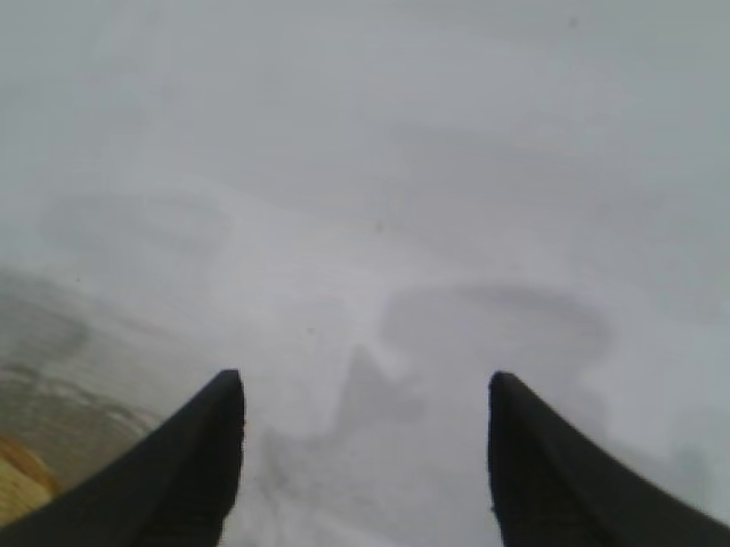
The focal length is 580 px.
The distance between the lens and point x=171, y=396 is 250 millimeters.
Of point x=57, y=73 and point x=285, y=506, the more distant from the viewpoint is point x=57, y=73.
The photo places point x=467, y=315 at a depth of 233 millimeters.
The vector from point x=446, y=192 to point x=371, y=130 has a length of 46 millimeters.
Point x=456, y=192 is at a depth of 246 millimeters.
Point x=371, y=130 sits 262 millimeters from the camera.
